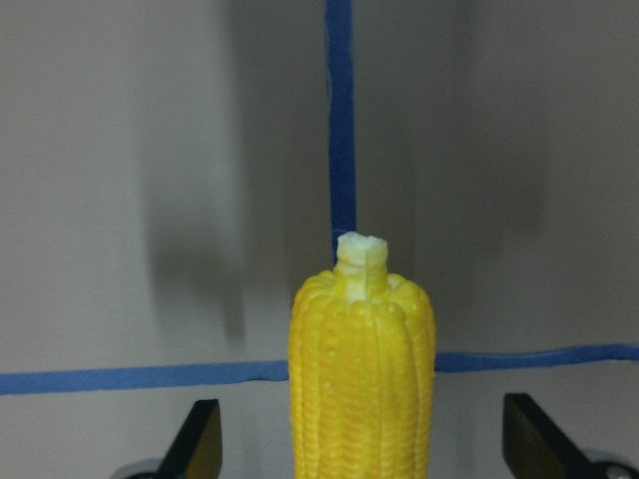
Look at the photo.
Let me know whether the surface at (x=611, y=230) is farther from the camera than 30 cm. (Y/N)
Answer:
N.
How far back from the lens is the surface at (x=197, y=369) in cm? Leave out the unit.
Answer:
19.8
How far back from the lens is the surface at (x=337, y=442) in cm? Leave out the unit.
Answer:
15.6
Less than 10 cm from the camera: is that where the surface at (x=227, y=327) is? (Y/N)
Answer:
N.
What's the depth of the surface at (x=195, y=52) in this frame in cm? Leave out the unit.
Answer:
17.0
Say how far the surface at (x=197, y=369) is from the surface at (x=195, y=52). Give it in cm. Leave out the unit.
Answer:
12.8
